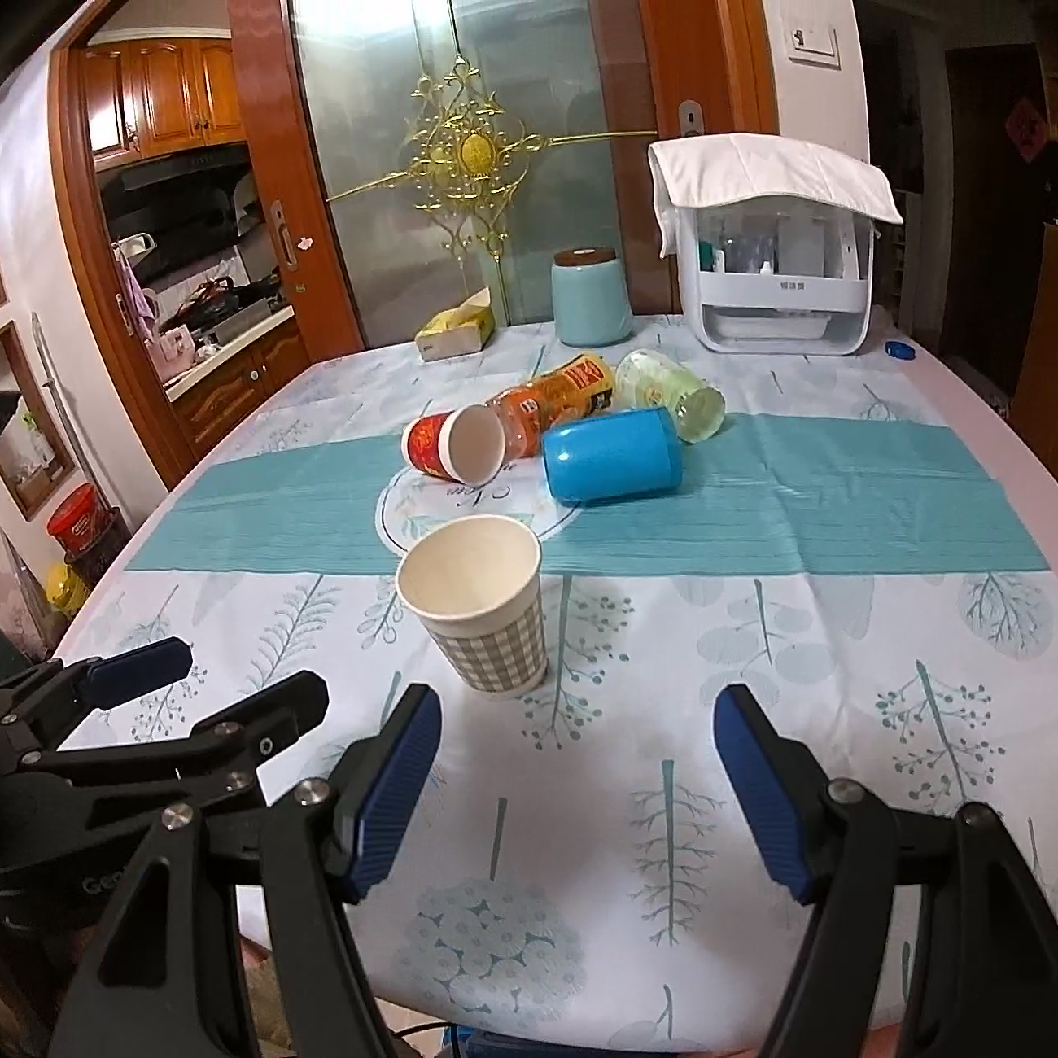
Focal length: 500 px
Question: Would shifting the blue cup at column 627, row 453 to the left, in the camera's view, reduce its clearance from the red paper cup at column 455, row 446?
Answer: Yes

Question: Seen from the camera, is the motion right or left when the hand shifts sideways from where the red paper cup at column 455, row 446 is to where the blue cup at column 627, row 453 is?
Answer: Right

